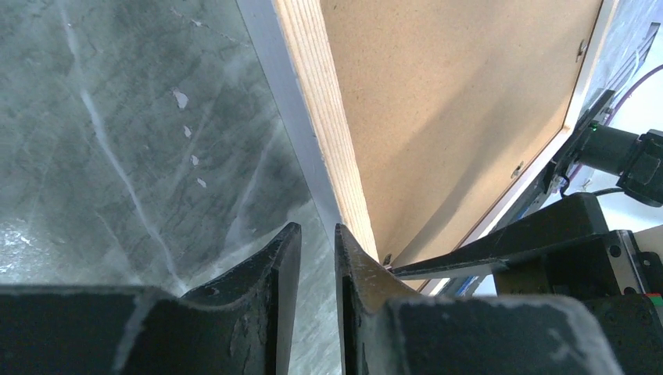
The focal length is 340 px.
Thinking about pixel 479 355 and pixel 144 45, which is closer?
pixel 479 355

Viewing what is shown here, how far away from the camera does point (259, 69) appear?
115mm

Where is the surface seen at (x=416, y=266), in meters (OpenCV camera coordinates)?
(0.055, 0.049, 0.215)

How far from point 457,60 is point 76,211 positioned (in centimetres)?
17.8

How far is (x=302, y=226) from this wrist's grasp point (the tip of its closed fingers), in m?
0.018

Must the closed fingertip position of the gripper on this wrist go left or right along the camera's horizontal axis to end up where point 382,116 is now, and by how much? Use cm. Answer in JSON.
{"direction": "right", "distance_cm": 3.0}

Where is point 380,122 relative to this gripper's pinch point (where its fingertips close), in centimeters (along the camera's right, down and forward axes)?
(2.9, -4.9, 0.7)

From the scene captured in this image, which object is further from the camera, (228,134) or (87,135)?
(228,134)

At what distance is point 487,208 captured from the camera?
1.070 ft

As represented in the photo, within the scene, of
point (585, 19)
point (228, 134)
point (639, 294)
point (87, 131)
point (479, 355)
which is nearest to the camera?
point (479, 355)

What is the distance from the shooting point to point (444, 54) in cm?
16.6

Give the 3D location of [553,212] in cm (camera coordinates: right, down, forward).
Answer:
(11.6, 1.2, 17.4)

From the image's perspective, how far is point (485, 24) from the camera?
18.0cm

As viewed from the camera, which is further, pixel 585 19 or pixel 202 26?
pixel 585 19

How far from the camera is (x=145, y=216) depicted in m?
0.110

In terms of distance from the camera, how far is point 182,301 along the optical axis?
4.0cm

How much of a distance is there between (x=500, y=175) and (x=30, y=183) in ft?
1.062

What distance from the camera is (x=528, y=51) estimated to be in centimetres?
23.3

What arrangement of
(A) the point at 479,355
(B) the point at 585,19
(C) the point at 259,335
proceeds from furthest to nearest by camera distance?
(B) the point at 585,19 → (C) the point at 259,335 → (A) the point at 479,355

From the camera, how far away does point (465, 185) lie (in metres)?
0.260

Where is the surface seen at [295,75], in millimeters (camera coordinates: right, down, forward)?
(-11, -35, 103)

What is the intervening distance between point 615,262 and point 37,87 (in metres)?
0.235

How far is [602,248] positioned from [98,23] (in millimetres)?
225

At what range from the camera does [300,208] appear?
0.525ft

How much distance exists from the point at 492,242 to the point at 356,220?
0.089 metres

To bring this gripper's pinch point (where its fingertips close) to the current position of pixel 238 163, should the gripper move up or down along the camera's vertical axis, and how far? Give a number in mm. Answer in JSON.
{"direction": "up", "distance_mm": 27}

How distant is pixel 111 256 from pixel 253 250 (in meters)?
0.056
